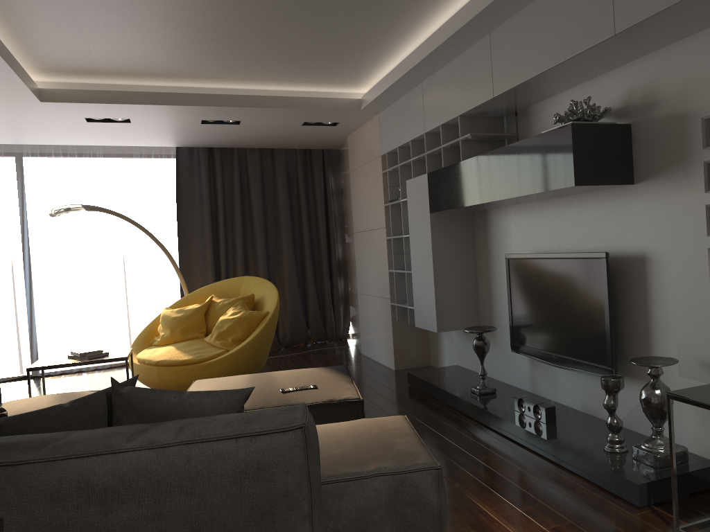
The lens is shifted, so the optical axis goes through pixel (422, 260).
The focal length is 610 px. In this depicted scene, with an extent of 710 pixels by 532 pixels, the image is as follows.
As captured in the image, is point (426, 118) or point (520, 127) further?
point (426, 118)

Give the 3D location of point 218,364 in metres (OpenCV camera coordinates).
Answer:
(-1.69, 0.87, 5.04)

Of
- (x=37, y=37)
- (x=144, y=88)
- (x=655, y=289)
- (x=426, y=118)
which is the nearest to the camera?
(x=655, y=289)

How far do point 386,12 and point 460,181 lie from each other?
1214mm

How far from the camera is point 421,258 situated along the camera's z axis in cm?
509

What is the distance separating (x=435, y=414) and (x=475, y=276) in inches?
48.7

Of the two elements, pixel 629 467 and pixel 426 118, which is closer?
pixel 629 467

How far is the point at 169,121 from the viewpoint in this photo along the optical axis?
18.6 ft

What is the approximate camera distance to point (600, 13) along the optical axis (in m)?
2.82

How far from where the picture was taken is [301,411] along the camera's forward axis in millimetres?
2035

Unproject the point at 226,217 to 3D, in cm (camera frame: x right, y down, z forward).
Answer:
(-238, -52, 741)

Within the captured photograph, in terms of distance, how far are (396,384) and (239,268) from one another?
3.04 m

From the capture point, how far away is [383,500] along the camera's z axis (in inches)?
87.3

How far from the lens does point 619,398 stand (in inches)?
136

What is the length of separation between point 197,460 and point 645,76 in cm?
270

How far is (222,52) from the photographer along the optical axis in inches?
174

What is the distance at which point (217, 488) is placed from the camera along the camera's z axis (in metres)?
1.80

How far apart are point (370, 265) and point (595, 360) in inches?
136

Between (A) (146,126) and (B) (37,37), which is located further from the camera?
(A) (146,126)

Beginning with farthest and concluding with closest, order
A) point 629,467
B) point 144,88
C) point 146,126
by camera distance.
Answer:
1. point 146,126
2. point 144,88
3. point 629,467

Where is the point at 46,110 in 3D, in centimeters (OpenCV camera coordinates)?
(-308, -123, 500)

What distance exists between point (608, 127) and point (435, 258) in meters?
2.05

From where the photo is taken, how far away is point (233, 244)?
7.43 m
